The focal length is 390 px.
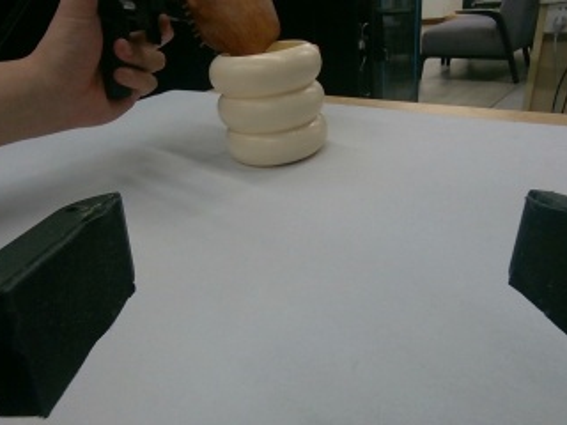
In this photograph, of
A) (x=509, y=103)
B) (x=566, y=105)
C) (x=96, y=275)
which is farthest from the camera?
(x=509, y=103)

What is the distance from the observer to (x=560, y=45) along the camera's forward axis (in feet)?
4.047

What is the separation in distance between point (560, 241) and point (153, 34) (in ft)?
1.304

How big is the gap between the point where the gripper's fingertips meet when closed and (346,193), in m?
0.194

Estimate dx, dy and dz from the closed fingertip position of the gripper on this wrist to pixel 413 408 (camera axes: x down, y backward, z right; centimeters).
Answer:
(6.8, -3.3, 3.8)

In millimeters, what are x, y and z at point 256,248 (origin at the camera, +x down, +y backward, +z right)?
(24, -253, -18)

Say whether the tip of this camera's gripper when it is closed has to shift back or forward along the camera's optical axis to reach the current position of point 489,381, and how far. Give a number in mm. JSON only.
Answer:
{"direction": "forward", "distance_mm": 37}

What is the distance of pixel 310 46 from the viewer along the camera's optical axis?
33.2cm

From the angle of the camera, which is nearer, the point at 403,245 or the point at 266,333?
the point at 266,333

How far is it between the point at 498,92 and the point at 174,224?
319.3 centimetres

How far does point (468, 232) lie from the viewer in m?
0.234

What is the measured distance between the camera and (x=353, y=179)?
32.0 cm

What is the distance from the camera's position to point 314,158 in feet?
1.219

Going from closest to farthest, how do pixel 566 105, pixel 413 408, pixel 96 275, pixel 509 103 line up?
pixel 96 275
pixel 413 408
pixel 566 105
pixel 509 103

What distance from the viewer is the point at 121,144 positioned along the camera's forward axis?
19.53 inches

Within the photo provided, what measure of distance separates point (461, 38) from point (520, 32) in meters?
0.423

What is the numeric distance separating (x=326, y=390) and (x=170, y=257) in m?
0.144

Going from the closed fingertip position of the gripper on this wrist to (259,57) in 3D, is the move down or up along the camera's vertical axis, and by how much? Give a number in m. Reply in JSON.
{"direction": "up", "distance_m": 0.134}

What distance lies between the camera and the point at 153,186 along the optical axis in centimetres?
36.4

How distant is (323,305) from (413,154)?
0.669 feet

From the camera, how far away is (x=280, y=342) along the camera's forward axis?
183 mm

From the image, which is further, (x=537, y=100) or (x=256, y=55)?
(x=537, y=100)

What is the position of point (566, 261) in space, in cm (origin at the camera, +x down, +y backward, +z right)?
(1.0, -7.5, 5.6)

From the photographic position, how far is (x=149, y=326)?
206 millimetres

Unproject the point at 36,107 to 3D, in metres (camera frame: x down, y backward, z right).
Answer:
(-0.086, -0.318, -0.202)

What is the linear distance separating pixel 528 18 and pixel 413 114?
10.964 ft

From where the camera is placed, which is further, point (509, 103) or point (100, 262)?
point (509, 103)
